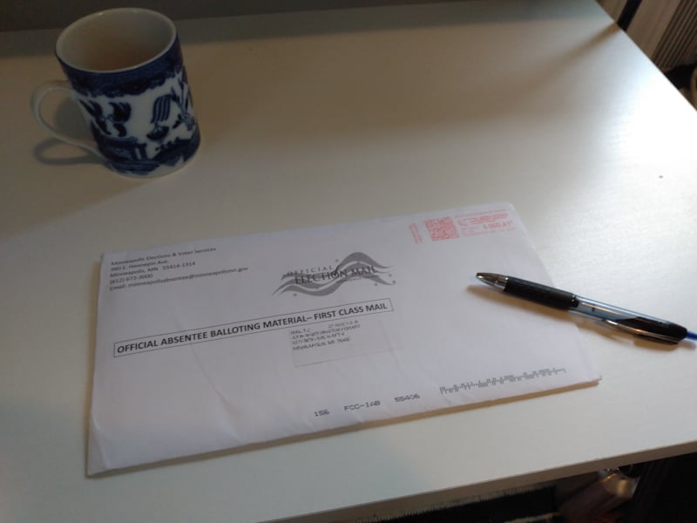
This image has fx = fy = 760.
What would you say the width of the pen grip is (millimeters)? Roughly is fine. Number only.
Answer: 10
Determine the physical width of the blue and white patterned mug at (x=127, y=90). Give it in millimeters. Roughly is fine. Number only.
Answer: 93
From end to end, how long is the pen clip (millimeters)? Roughly is fine. Number only.
Answer: 44
Need the mug rim's length. Give it in millimeters. Roughly is fine. Number only.
Answer: 75
Work out how long the white envelope at (x=317, y=333) is. Give it in millimeters. Roughly is fine. Number only.
Answer: 266
how long is the pen grip actually, not in the image
Give it in millimeters. Roughly is fine. Number only.
Answer: 41
